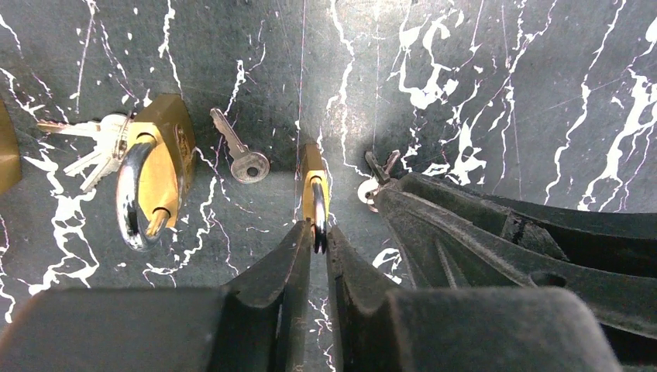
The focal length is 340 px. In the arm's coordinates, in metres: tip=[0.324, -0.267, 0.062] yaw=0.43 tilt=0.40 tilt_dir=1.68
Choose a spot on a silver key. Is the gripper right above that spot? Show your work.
Silver key: pixel (249, 167)
Going straight down, the gripper lands at: (307, 184)
Error right in the picture ≈ -0.030 m
Error up in the picture ≈ 0.013 m
Picture right, in the arm's axes = (cos(yaw), sin(yaw)) = (cos(0.43), sin(0.43)) = (0.909, 0.417)
Picture up, in the arm's axes = (-sin(yaw), cos(yaw)) = (-0.417, 0.909)
Move = error right * picture right + error up * picture up = -0.030 * (0.909, 0.417) + 0.013 * (-0.417, 0.909) = (-0.033, -0.001) m
Goal = tip + move = (0.324, -0.267) + (-0.033, -0.001) = (0.291, -0.268) m
Length of the move = sqrt((-0.033)^2 + (-0.001)^2) = 0.033 m
Lined up (within 0.02 m)? 0.033 >= 0.02, so no
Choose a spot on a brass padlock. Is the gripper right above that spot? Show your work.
Brass padlock: pixel (156, 170)
Going straight down, the gripper lands at: (307, 184)
Error right in the picture ≈ -0.063 m
Error up in the picture ≈ 0.031 m
Picture right, in the arm's axes = (cos(yaw), sin(yaw)) = (cos(0.43), sin(0.43)) = (0.909, 0.417)
Picture up, in the arm's axes = (-sin(yaw), cos(yaw)) = (-0.417, 0.909)
Move = error right * picture right + error up * picture up = -0.063 * (0.909, 0.417) + 0.031 * (-0.417, 0.909) = (-0.070, 0.002) m
Goal = tip + move = (0.324, -0.267) + (-0.070, 0.002) = (0.254, -0.265) m
Length of the move = sqrt((-0.070)^2 + 0.002^2) = 0.070 m
Lined up (within 0.02 m)? 0.070 >= 0.02, so no
